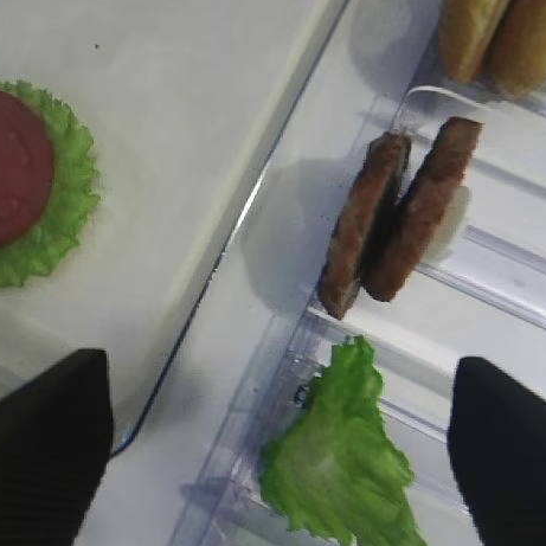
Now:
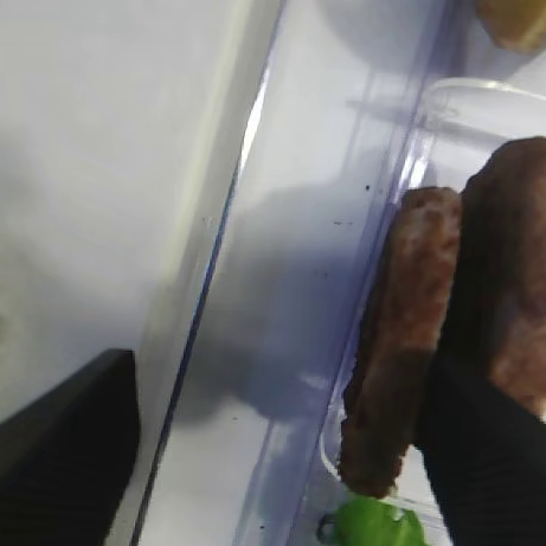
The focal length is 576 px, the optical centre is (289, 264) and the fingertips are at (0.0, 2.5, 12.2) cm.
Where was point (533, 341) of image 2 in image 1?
[432, 190]
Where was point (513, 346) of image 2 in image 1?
[422, 194]
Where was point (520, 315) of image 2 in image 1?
[427, 179]
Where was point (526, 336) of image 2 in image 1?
[429, 188]
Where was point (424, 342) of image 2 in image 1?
[375, 189]
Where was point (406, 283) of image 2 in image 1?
[371, 159]
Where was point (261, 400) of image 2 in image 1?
[269, 297]
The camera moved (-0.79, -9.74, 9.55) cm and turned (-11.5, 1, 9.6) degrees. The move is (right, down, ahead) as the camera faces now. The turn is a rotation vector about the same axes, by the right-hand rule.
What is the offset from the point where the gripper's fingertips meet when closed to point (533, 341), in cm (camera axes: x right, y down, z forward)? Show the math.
In image 1: (432, 190)
Lens distortion: small
Corrected for the turn = (432, 190) rotated by (11.5, -1, -9.6) degrees = (404, 45)
Shift in y = 45 − 341 = -296 px
Pixels from centre = 45 − 264 = -219 px
Depth = (focal length × move down − pixels from centre × move ahead) ÷ shift = (576 × (-9.74) − (-219) × 9.55) ÷ (-296) = (-5610.24 − (-2091.45)) ÷ (-296) = -3518.79 ÷ (-296) = 11.9 cm
Right of the camera = (x − centre x) × depth ÷ focal length = (533 − 289) × 11.9 ÷ 576 = 5.0 cm
Down from the camera = (y − centre y) × depth ÷ focal length = (341 − 264) × 11.9 ÷ 576 = 1.6 cm
Offset = (right, down, depth) − fingertips = (5.0, 1.6, 11.9) − (0.0, 2.5, 12.2) = (5.0, -0.9, -0.3) cm
Would closing now pinch that exact spot? no
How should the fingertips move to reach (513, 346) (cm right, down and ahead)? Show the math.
In image 1: (422, 194)
Lens distortion: small
Corrected for the turn = (422, 194) rotated by (11.5, -1, -9.6) degrees = (394, 51)
Shift in y = 51 − 346 = -295 px
Pixels from centre = 51 − 264 = -213 px
Depth = (focal length × move down − pixels from centre × move ahead) ÷ shift = (576 × (-9.74) − (-213) × 9.55) ÷ (-295) = (-5610.24 − (-2034.15)) ÷ (-295) = -3576.09 ÷ (-295) = 12.1 cm
Right of the camera = (x − centre x) × depth ÷ focal length = (513 − 289) × 12.1 ÷ 576 = 4.7 cm
Down from the camera = (y − centre y) × depth ÷ focal length = (346 − 264) × 12.1 ÷ 576 = 1.7 cm
Offset = (right, down, depth) − fingertips = (4.7, 1.7, 12.1) − (0.0, 2.5, 12.2) = (4.7, -0.8, -0.1) cm
Would closing now pinch that exact spot? maybe
